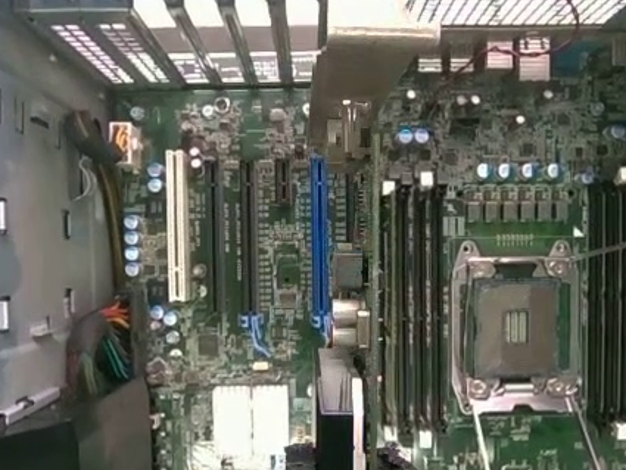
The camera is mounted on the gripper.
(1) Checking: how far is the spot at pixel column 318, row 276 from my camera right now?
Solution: 33.7 cm
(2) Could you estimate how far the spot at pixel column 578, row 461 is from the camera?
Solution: 33.8 cm
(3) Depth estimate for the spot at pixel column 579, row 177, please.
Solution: 34.1 cm
